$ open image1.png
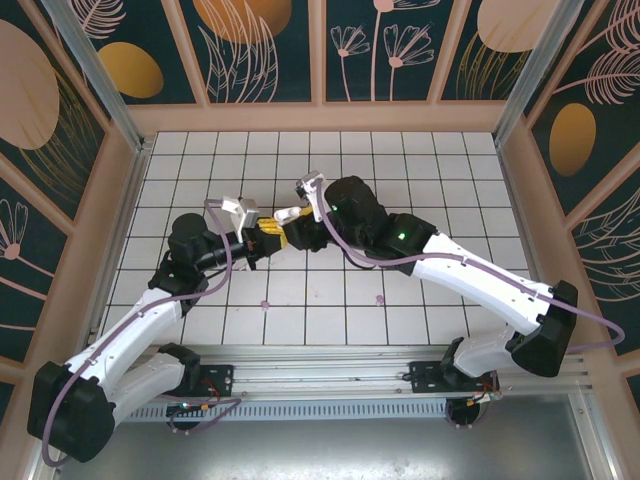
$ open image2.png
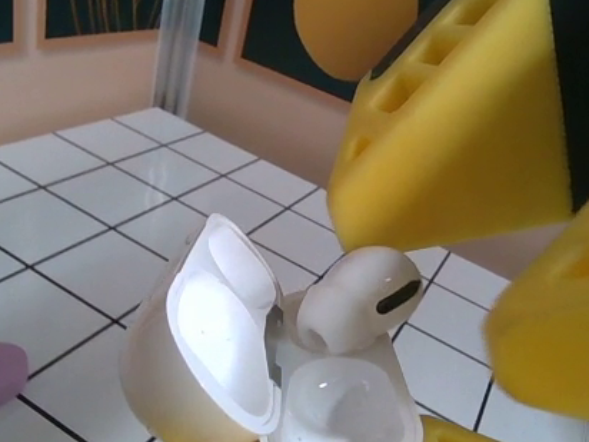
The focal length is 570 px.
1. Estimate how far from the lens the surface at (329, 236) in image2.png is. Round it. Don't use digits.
Sixty-nine centimetres.
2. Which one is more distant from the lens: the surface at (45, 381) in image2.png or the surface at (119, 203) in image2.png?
The surface at (119, 203) in image2.png.
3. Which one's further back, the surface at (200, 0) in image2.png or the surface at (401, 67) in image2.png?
The surface at (200, 0) in image2.png.
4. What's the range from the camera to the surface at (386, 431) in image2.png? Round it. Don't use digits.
Eight centimetres.
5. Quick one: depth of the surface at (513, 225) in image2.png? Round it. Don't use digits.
Twelve centimetres.
